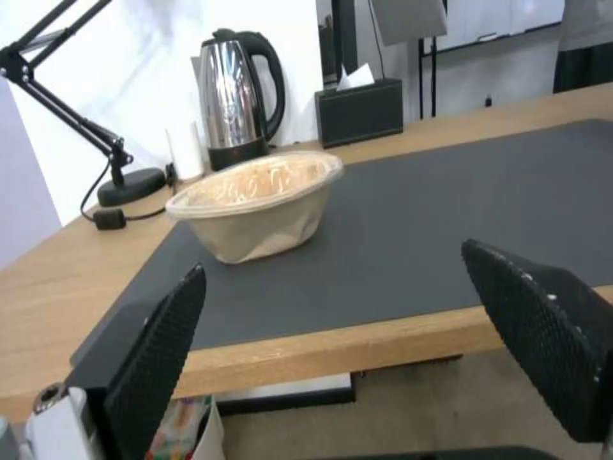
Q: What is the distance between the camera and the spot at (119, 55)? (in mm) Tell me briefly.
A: The estimated depth of the spot at (119, 55) from the camera is 806 mm.
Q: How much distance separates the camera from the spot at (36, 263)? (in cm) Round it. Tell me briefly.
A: The spot at (36, 263) appears at a camera distance of 50 cm.
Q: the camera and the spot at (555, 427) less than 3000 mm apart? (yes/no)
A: Yes.
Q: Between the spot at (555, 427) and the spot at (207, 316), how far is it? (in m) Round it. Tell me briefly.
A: The distance separating the spot at (207, 316) and the spot at (555, 427) is roughly 1.26 m.
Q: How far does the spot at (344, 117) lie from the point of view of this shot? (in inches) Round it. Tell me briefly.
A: Relative to the camera, the spot at (344, 117) sits at a depth of 28 in.
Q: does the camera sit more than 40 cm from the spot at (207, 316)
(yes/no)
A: No.
